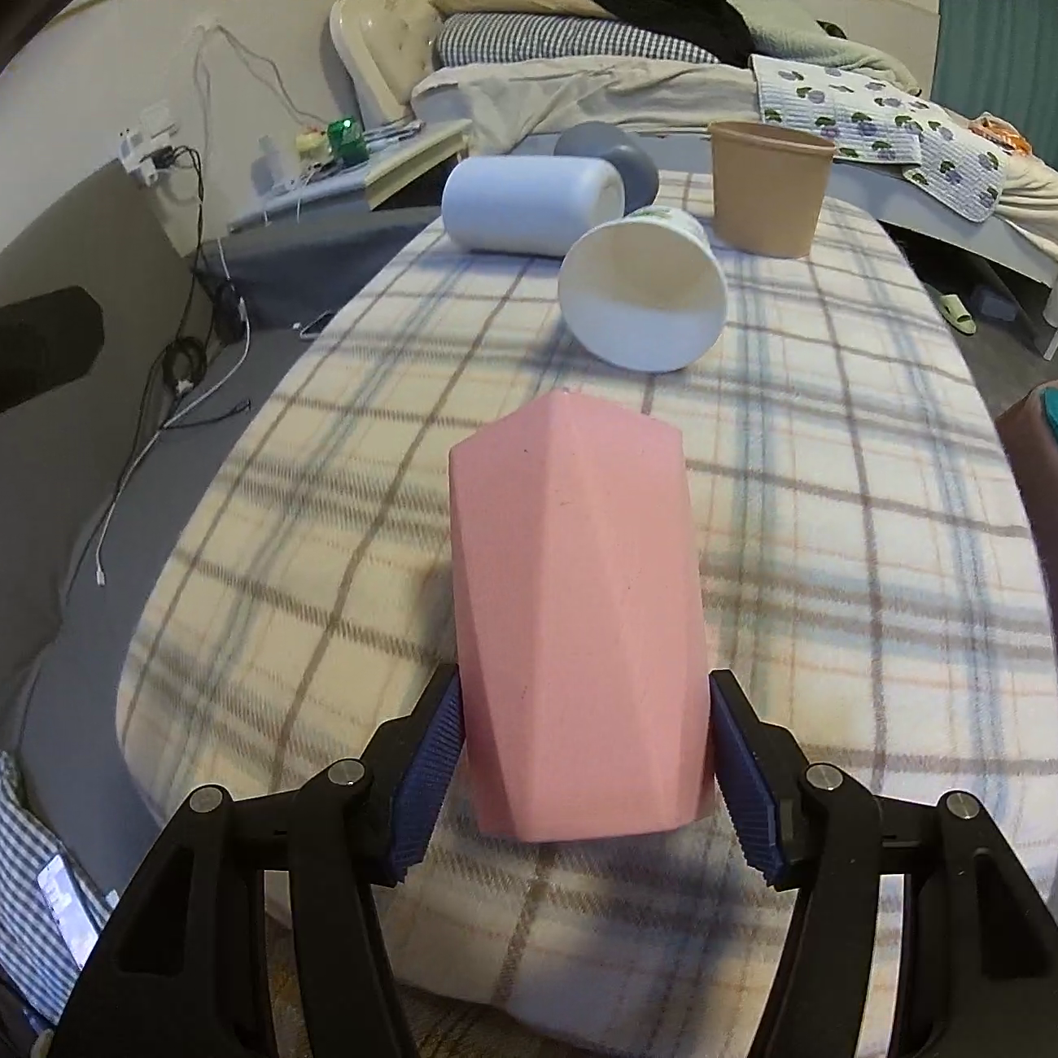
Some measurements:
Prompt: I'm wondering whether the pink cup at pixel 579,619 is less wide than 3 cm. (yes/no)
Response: No.

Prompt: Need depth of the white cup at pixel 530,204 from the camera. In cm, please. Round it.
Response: About 25 cm from the camera.

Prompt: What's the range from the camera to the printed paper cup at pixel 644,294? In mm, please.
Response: About 191 mm.

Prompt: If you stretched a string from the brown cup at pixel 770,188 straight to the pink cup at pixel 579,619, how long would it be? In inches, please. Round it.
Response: They're about 12 in apart.

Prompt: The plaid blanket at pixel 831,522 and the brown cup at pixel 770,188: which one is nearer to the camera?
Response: The plaid blanket, it seems.

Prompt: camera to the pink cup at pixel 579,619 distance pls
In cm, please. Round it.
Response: 10 cm or so.

